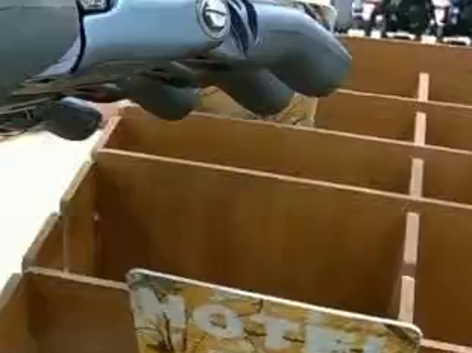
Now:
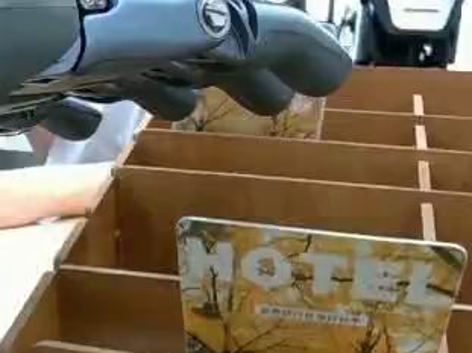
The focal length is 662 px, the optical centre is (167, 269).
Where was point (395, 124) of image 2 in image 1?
[395, 110]
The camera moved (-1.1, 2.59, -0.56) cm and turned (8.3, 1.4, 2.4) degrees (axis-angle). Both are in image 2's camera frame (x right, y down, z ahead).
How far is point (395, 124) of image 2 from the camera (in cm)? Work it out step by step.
Same point in image 1: (395, 110)
Lens distortion: small
Corrected for the turn = (395, 110) rotated by (-8.3, -1.4, -2.4) degrees = (367, 201)
Disparity in y = 201 − 124 = 77 px
Pixels from centre = 201 − 269 = -68 px
Depth = (focal length × move down − pixels from centre × move ahead) / disparity = (662 × 2.59 − (-68) × (-0.56)) / 77 = (1714.58 − 38.08) / 77 = 1676.5 / 77 = 21.8 cm
